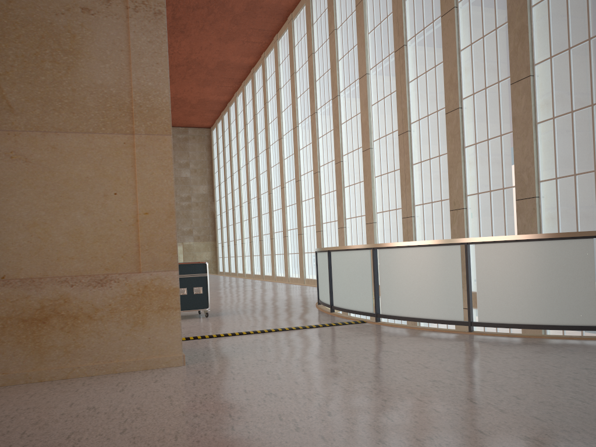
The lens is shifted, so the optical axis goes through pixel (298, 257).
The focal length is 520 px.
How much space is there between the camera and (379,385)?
20.2 ft

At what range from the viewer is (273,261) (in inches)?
1573

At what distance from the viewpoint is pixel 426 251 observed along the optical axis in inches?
403

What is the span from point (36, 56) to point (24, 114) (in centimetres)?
85

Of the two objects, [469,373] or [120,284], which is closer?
[469,373]

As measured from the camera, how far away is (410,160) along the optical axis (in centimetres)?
2104

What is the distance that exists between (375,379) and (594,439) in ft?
8.91

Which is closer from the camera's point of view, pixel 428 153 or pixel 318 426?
pixel 318 426

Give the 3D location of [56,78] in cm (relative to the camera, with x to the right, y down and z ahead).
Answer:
(-345, -255, 736)

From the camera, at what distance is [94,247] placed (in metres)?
7.50

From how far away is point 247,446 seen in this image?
439 centimetres

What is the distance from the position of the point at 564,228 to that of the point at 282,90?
2619 cm

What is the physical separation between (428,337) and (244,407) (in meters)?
4.78

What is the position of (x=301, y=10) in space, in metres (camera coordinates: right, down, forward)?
(0.20, -15.41, 32.12)

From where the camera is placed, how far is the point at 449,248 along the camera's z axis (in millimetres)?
9857

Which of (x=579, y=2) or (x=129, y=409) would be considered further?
(x=579, y=2)

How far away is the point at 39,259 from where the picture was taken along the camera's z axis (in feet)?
23.9

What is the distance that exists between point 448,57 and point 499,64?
257cm

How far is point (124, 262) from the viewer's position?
7639 mm

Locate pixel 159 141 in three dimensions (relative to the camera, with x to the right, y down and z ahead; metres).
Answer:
(-2.09, -1.76, 7.80)

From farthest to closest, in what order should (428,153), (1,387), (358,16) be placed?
1. (358,16)
2. (428,153)
3. (1,387)

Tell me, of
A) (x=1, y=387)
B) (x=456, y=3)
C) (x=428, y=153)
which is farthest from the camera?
(x=428, y=153)

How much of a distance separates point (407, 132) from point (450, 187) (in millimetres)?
3717
